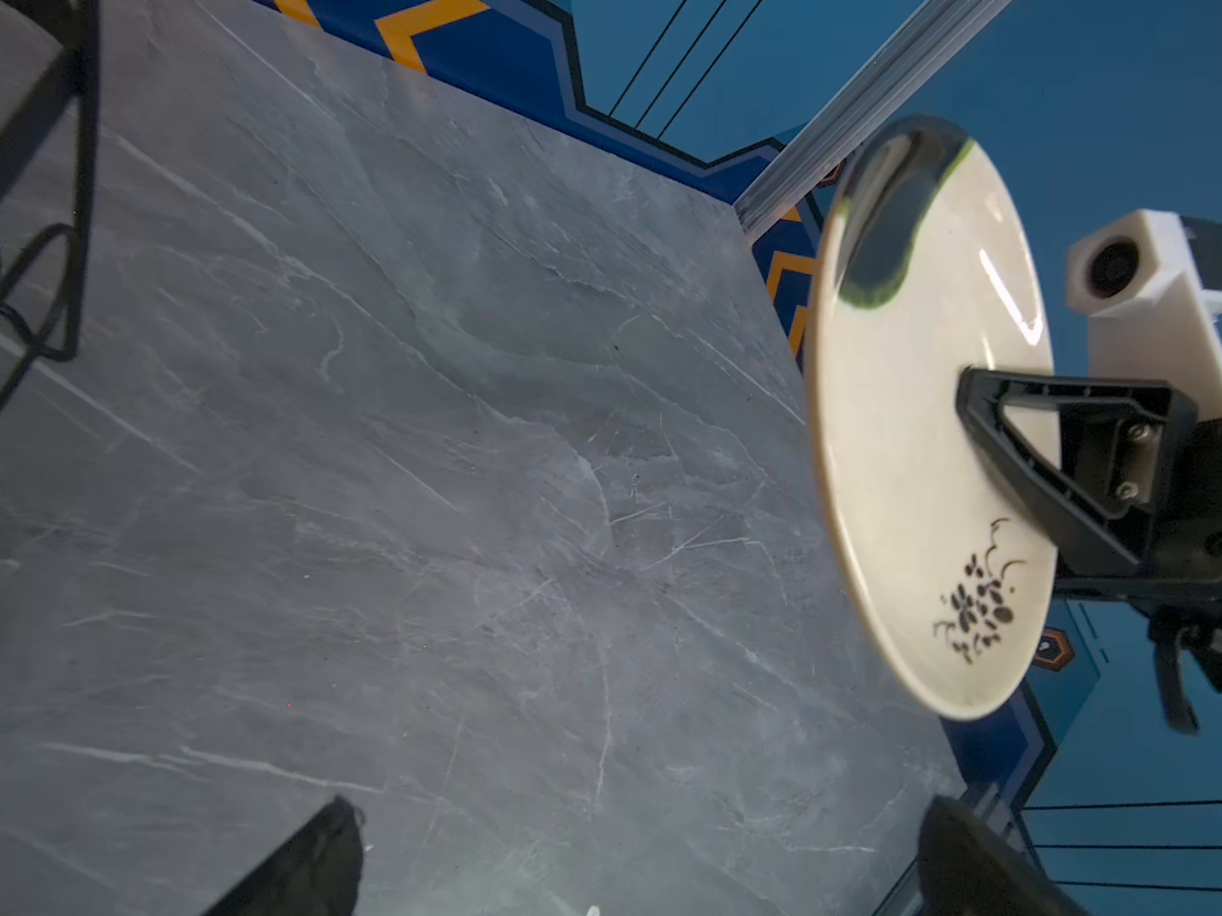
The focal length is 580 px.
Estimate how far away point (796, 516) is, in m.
0.588
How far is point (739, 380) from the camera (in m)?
0.613
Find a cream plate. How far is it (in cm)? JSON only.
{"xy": [923, 287], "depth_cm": 17.5}
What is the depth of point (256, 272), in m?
0.325
